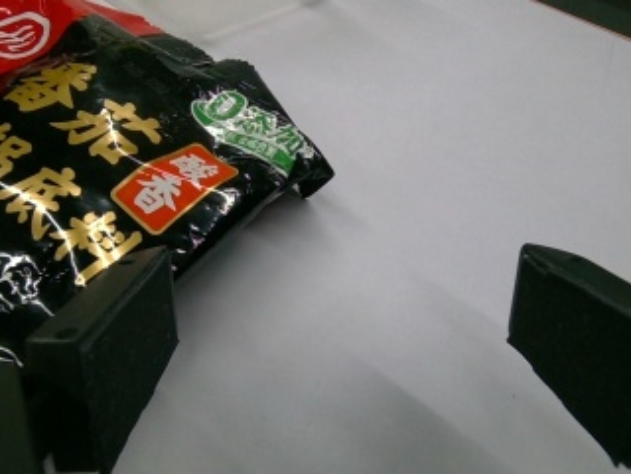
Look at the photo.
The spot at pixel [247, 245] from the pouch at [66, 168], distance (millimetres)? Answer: 59 millimetres
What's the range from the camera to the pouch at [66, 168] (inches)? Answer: 4 inches
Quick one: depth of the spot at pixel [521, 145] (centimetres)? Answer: 21 centimetres
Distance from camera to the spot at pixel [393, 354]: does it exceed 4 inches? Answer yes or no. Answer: yes
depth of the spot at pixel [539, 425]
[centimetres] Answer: 12 centimetres
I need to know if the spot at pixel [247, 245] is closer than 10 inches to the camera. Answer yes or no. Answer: yes
